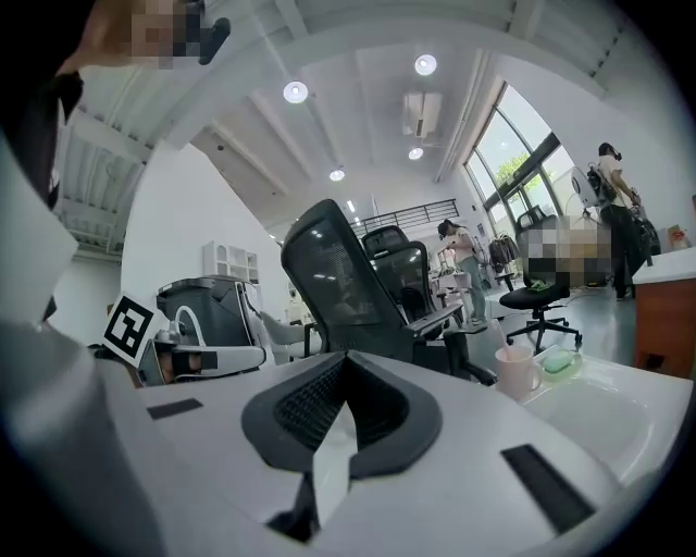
Between pixel (226, 214) and pixel (445, 210), the one lying at greater depth is pixel (445, 210).
The real-world distance between pixel (445, 210) and pixel (252, 222) is approximately 6.10 metres.
Along the camera's viewing axis, pixel (464, 239) is 1.82 metres out.
Pixel (439, 197) sits 5.25 metres from the camera.
Judging by eye, pixel (252, 222) is 3.28 metres from the camera.
In this image, the depth of pixel (295, 199) is roughly 5.74 metres.
